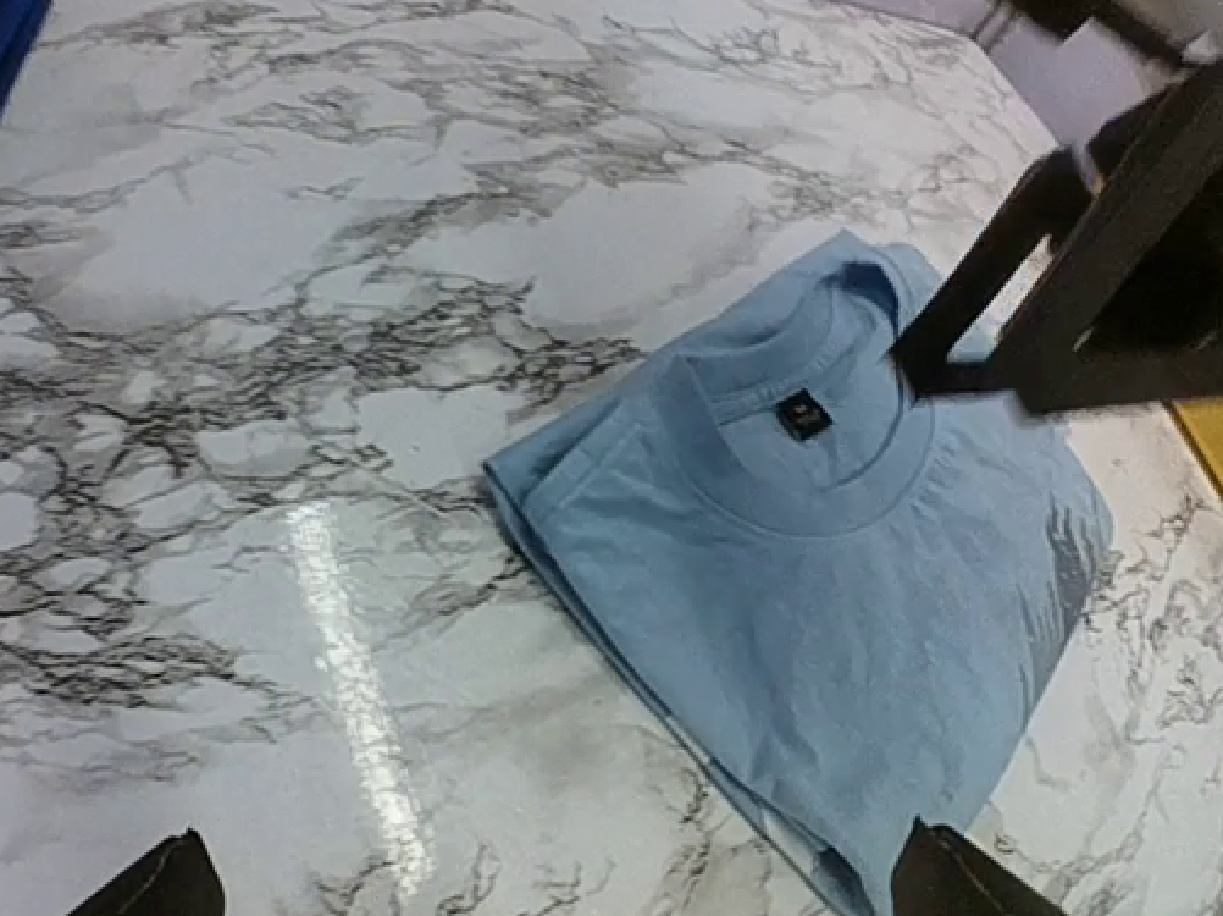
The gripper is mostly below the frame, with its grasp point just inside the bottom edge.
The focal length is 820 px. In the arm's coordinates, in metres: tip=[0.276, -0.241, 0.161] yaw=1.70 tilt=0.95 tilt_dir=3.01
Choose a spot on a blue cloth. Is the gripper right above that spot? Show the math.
Blue cloth: pixel (840, 607)
Where the gripper would land: (391, 868)
Gap right in the picture ≈ 0.161 m
Gap up in the picture ≈ 0.090 m
Picture right, in the arm's axes = (cos(yaw), sin(yaw)) = (cos(1.70), sin(1.70)) = (-0.129, 0.992)
Picture up, in the arm's axes = (-sin(yaw), cos(yaw)) = (-0.992, -0.129)
Move = gap right × picture right + gap up × picture up = 0.161 × (-0.129, 0.992) + 0.090 × (-0.992, -0.129) = (-0.110, 0.148) m
New position = tip + move = (0.276, -0.241) + (-0.110, 0.148) = (0.166, -0.093) m
Length of the move = √((-0.110)² + 0.148²) = 0.184 m
Lined up (within 0.02 m)? 0.184 ≥ 0.02, so no
